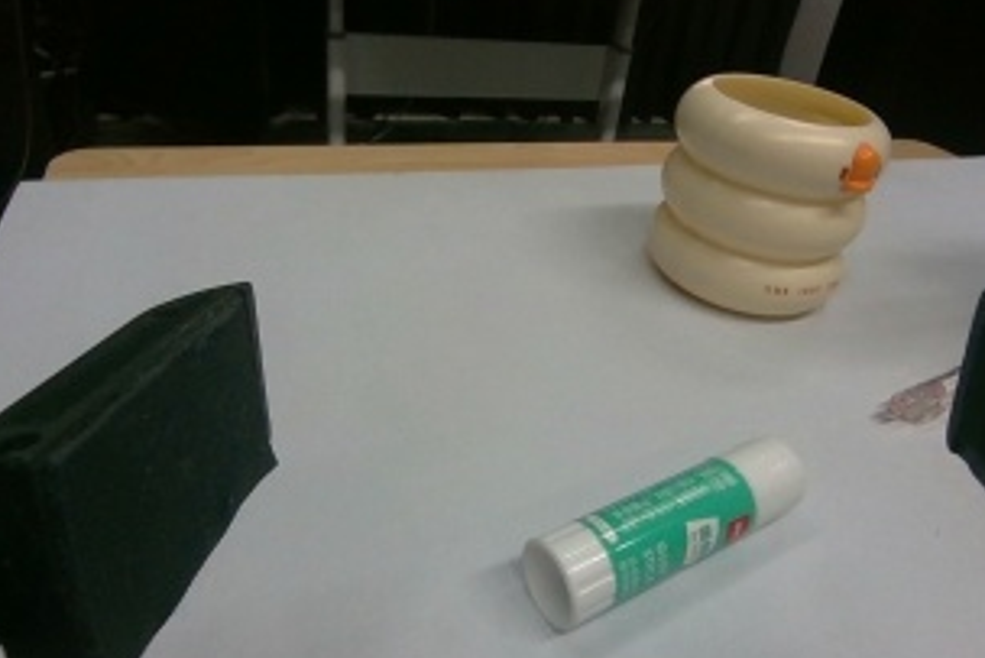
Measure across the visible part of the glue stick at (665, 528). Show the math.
True span ~ 2.3 cm
Endpoints: (646, 490), (684, 565)
Span in pixels = sqrt((684 - 646)**2 + (565 - 490)**2) = 84 px
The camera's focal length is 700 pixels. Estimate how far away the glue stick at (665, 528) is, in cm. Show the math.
Distance = focal length * true span / span in pixels = 700 * 2.3 / 84 = 19.2 cm
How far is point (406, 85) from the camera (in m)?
1.898
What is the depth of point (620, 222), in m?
0.427
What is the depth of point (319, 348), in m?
0.281
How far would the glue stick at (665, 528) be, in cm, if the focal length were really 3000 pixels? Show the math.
Distance = focal length * true span / span in pixels = 3000 * 2.3 / 84 = 82.1 cm
